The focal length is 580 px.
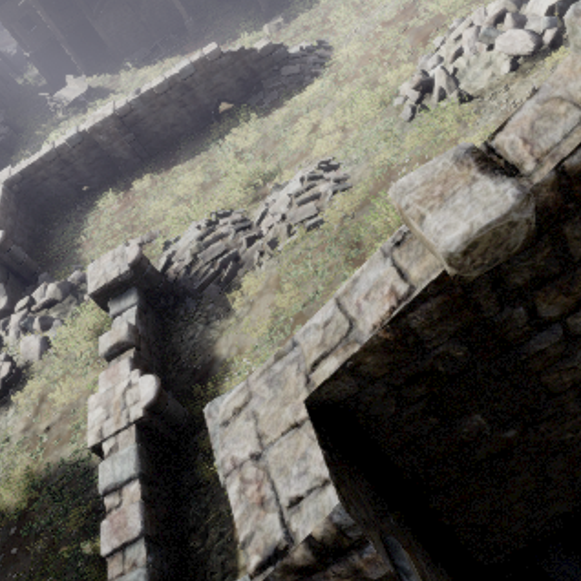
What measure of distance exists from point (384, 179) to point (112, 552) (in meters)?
9.71

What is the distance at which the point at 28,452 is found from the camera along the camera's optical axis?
14.4m

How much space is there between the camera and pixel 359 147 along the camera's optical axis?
16.1 metres

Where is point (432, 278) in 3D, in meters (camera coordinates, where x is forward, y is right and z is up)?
(3.73, 0.90, 0.09)

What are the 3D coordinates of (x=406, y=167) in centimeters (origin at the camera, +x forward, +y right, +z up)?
(1400, 281, 305)

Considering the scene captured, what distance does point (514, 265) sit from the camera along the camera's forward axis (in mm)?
3858

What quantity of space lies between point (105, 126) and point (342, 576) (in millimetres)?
21580

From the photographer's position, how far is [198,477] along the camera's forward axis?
11.5 metres

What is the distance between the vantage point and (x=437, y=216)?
3.60m

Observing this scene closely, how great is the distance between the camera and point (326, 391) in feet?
13.5

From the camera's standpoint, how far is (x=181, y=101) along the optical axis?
22.6 meters

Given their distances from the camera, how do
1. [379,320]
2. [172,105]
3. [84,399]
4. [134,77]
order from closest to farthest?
[379,320] → [84,399] → [172,105] → [134,77]

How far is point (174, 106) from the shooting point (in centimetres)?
2269

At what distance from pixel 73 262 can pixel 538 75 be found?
15.4 metres

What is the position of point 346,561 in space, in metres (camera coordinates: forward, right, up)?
(3.64, 0.33, -1.60)

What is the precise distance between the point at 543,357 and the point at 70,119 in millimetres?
31533

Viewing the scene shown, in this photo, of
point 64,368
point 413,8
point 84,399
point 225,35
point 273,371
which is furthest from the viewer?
point 225,35

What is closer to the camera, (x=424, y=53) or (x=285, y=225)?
(x=285, y=225)

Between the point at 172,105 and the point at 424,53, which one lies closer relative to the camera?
the point at 424,53

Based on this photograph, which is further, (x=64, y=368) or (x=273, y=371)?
(x=64, y=368)

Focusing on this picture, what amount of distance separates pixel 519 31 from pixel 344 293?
1203 cm

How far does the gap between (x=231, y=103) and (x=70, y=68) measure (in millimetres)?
21812

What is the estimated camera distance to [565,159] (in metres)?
3.40
